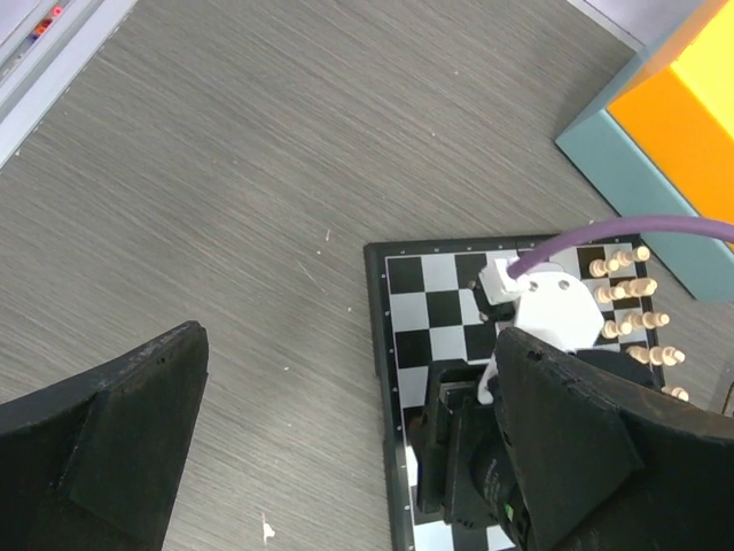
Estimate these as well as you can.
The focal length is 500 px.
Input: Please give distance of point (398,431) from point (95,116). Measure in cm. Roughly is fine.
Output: 36
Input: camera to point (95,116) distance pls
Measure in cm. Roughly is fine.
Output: 40
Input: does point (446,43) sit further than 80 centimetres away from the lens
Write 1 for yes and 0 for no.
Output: 0
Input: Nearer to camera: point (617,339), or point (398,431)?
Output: point (398,431)
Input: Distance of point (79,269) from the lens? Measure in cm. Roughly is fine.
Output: 38
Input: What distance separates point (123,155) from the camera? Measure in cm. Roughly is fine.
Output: 40
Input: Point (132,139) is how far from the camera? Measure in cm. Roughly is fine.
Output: 40
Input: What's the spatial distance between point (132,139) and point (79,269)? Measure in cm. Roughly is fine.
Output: 11
